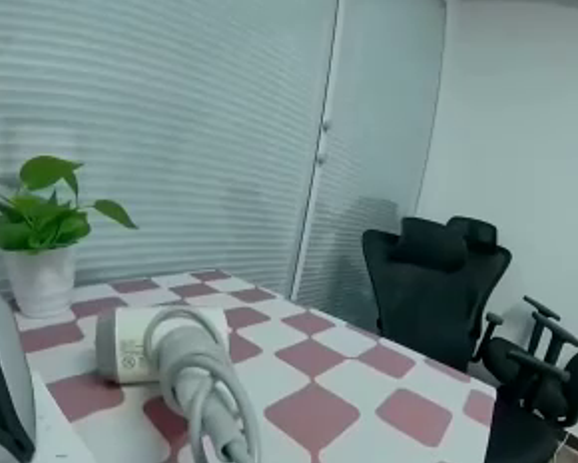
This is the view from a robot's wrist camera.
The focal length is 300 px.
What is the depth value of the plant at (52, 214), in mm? Approx. 350 millimetres.
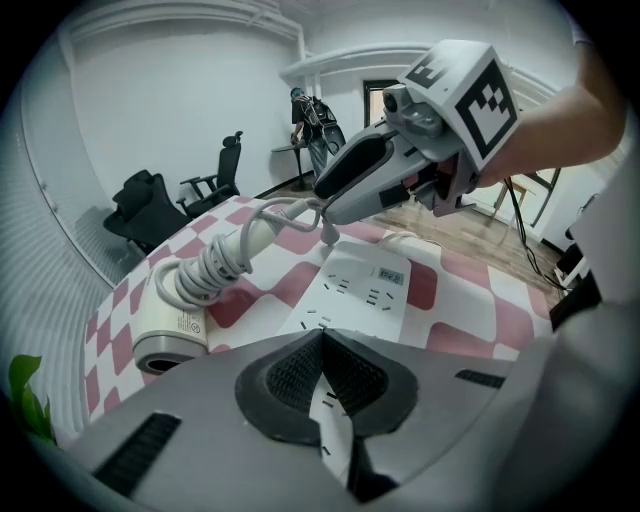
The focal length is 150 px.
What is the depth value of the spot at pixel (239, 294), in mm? Approx. 181 millimetres.
